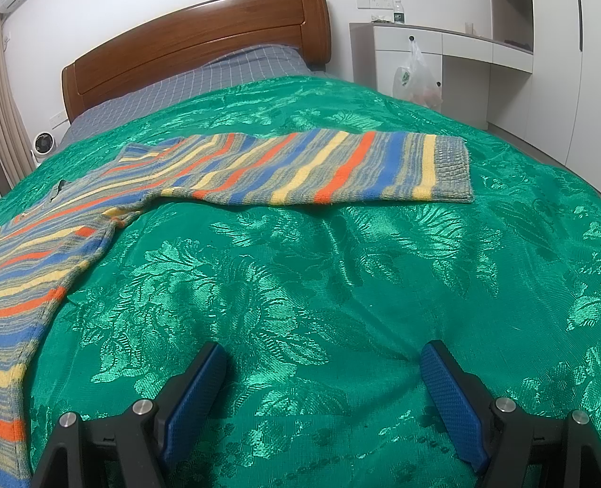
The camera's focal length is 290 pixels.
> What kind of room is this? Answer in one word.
Bedroom
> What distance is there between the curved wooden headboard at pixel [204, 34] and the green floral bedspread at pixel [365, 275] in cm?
about 189.6cm
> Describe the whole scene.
A striped knitted garment in blue, yellow, orange and grey lies on a shiny green cover with a leafy floral pattern. Behind it are a brown wooden headboard and some white furniture with a plastic bag by it. Two black gripper fingers with blue pads reach in from the bottom.
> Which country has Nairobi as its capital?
Nairobi is the capital of Kenya.
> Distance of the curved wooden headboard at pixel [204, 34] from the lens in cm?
about 136.5cm
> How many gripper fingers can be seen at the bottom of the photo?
There are two gripper fingers at the bottom of the photo.
